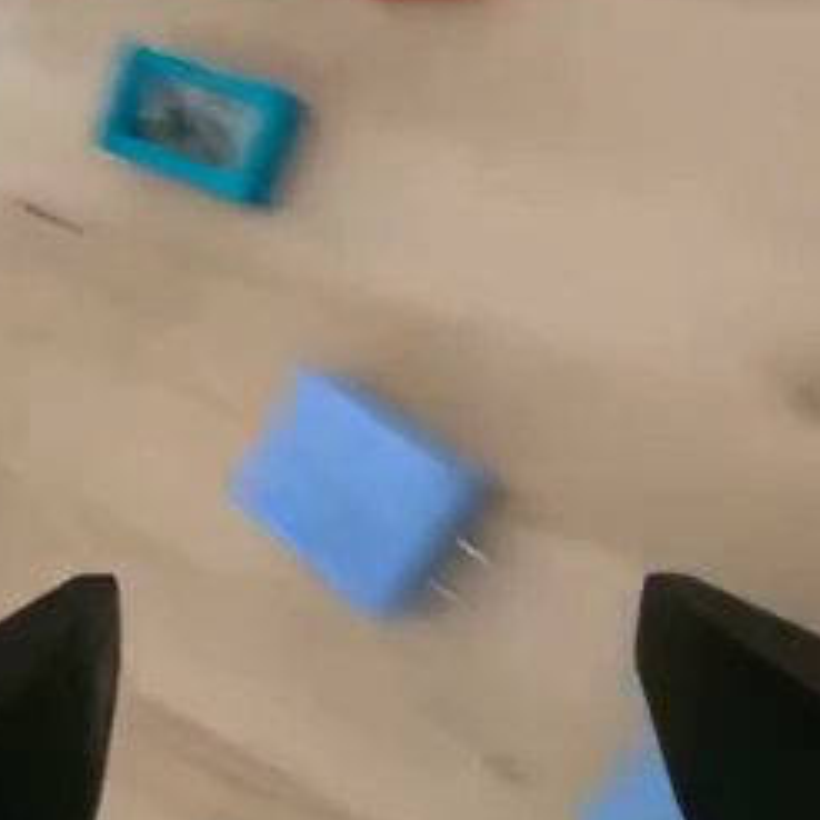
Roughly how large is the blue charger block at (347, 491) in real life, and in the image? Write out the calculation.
True span ≈ 5.9 cm
Endpoints: (264, 435), (444, 556)
Apparent span = √((444 − 264)² + (556 − 435)²) = 217 px
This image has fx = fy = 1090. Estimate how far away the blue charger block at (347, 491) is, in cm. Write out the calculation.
Distance from the camera = focal length × true span ÷ apparent span = 1090 × 5.9 ÷ 217 = 29.6 cm
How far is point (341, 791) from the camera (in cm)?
31.0
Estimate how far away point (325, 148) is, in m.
0.321
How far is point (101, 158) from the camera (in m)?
0.362
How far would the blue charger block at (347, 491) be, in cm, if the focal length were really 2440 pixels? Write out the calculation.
Distance from the camera = focal length × true span ÷ apparent span = 2440 × 5.9 ÷ 217 = 66.3 cm
